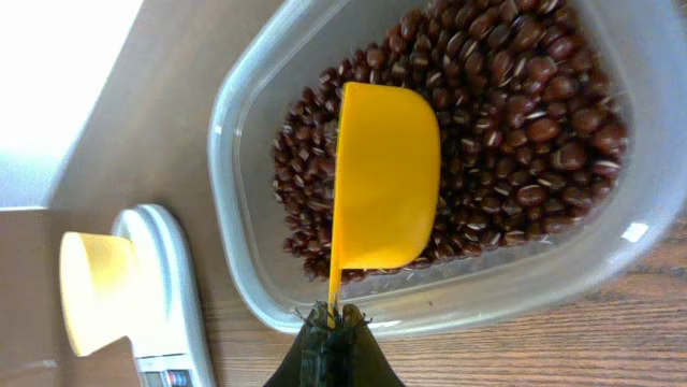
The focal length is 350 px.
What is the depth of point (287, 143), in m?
0.17
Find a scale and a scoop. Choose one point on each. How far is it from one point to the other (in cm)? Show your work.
Scale: at (154, 296), depth ≈ 32.5 cm
Scoop: at (388, 152), depth ≈ 10.0 cm
Difference in the image plane ≈ 21.8 cm
Depth difference = 32.5 - 10.0 = 22.5 cm
Total distance = √(difference in the image plane² + depth difference²) = √(21.8² + 22.5²) = 31.3 cm
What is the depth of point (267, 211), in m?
0.17
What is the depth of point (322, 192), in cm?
15.6
